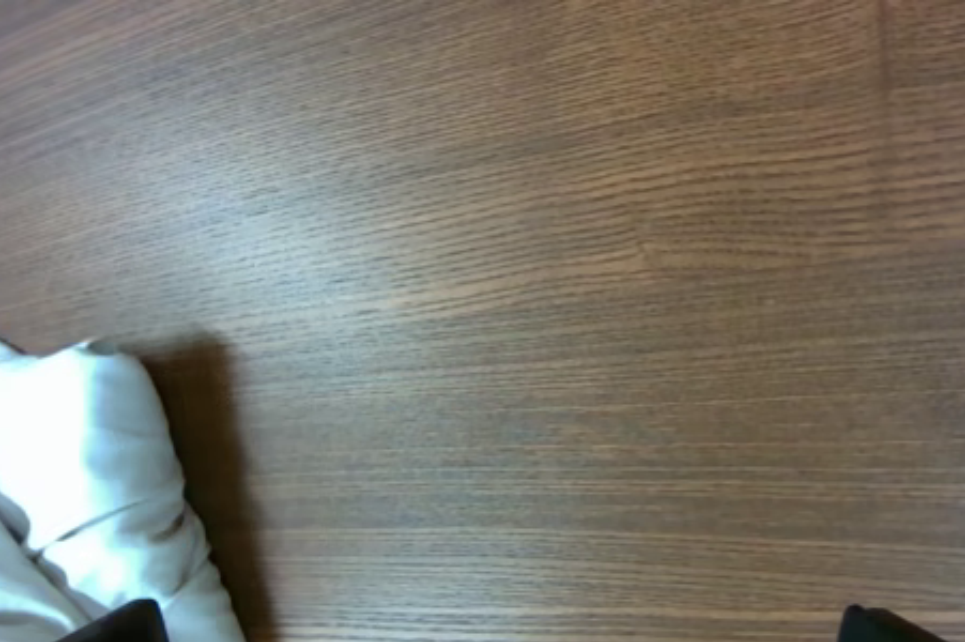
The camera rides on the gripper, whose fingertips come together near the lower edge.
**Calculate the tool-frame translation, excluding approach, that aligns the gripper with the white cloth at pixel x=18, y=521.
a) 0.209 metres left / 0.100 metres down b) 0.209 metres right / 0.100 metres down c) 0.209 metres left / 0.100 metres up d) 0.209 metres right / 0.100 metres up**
a)

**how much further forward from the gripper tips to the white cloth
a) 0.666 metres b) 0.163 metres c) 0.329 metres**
b)

